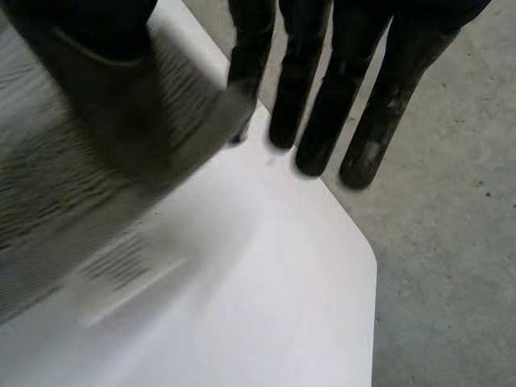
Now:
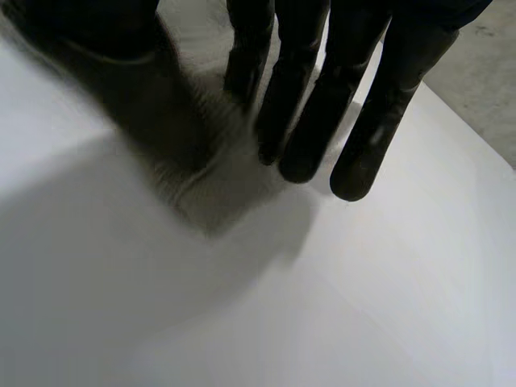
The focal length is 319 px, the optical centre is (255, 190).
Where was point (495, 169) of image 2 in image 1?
[349, 251]
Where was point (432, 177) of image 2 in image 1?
[255, 281]
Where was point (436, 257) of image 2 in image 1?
out of view
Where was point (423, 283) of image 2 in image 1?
out of view
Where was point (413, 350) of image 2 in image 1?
out of view
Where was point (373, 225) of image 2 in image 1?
[124, 372]
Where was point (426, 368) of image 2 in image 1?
out of view
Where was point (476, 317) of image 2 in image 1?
out of view
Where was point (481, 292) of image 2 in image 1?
out of view
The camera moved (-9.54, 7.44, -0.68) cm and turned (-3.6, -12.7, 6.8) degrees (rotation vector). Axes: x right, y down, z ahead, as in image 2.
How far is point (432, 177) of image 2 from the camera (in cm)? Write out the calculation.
In image 1: (255, 281)
Lens distortion: small
Corrected for the turn = (255, 281) rotated by (3.6, 12.7, -6.8) degrees = (336, 257)
Disparity in x = 336 − 432 = -96 px
Pixels from centre = 336 − 255 = 81 px
Depth = (focal length × move right − pixels from centre × move ahead) / disparity = (319 × (-9.54) − 81 × (-0.68)) / (-96) = (-3043.26 − (-55.08)) / (-96) = -2988.18 / (-96) = 31.1 cm
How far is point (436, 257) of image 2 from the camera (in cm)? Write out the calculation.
In image 1: out of view, so can't triangulate
Depth by eye ≈ 22.1 cm
